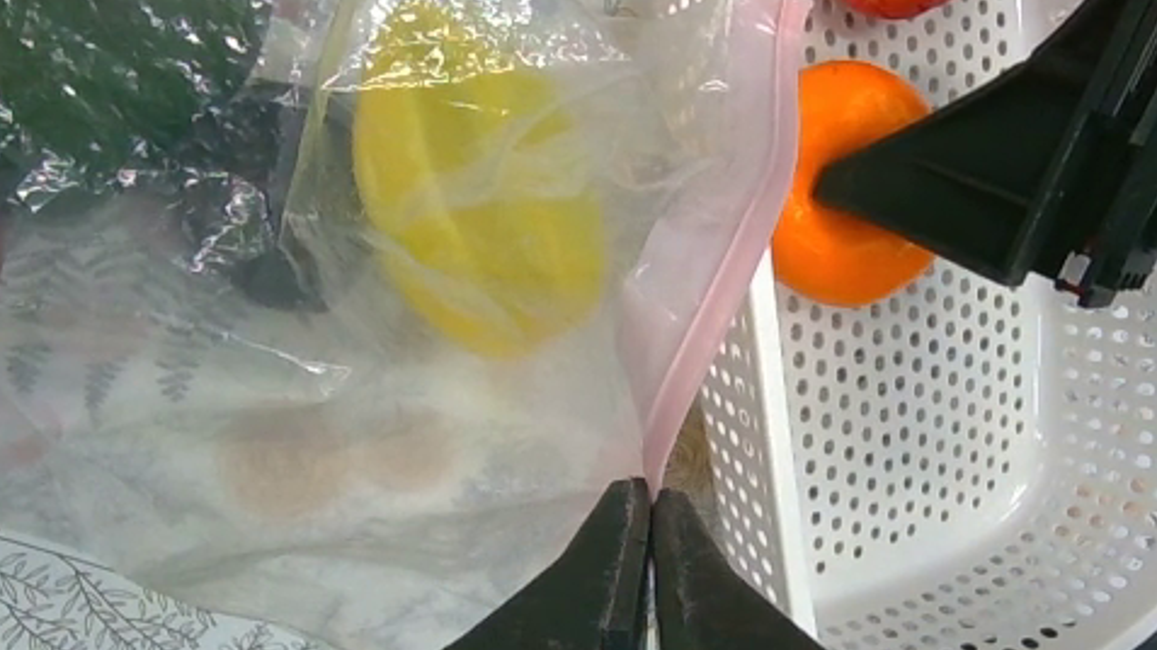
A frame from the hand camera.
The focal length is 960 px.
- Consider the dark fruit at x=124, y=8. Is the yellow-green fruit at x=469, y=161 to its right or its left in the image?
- right
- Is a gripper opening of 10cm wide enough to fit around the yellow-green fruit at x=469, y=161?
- yes
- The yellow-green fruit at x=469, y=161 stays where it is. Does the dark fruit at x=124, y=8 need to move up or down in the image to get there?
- down
